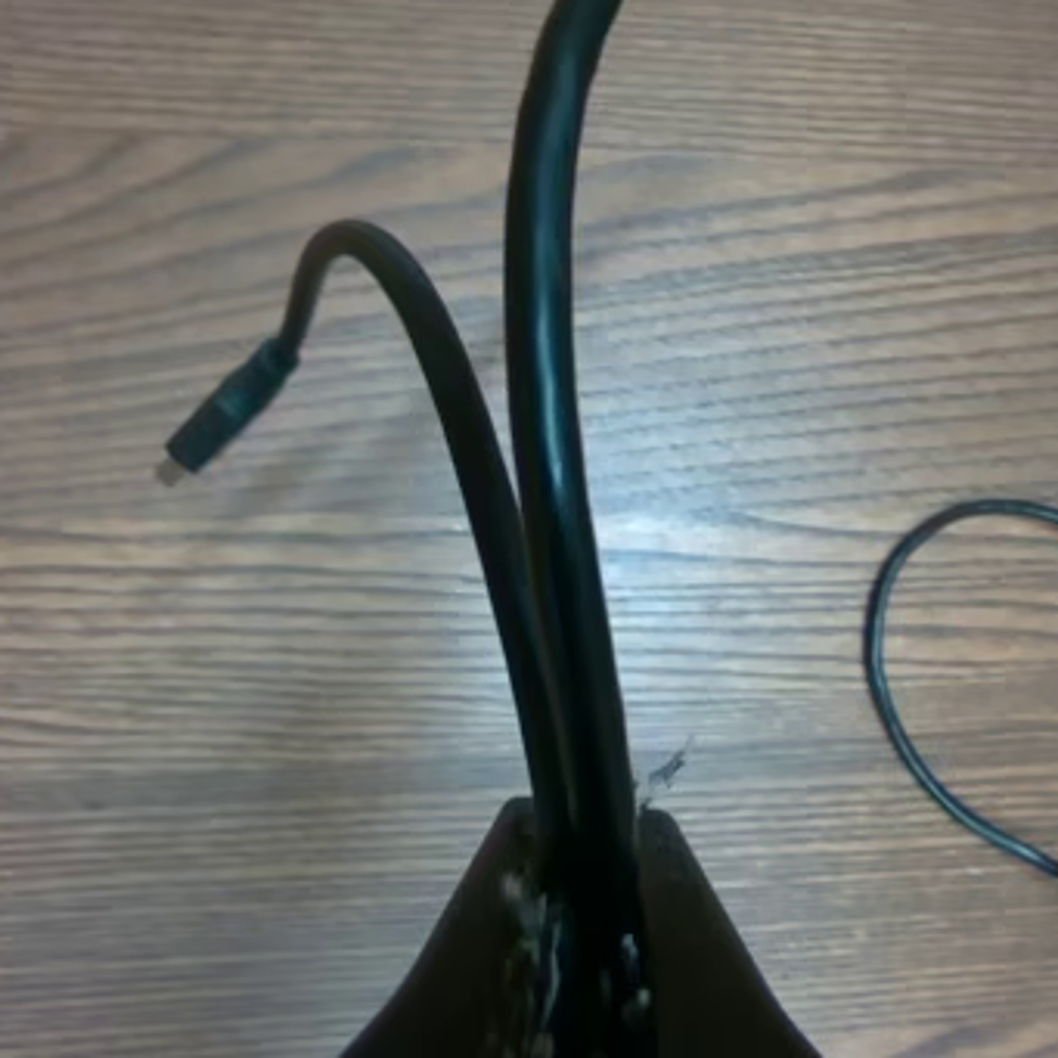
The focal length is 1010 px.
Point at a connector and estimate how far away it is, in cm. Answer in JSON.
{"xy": [252, 386], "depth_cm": 30.3}
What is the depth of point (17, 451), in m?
0.290
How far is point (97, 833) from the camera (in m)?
0.280
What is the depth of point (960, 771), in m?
0.323
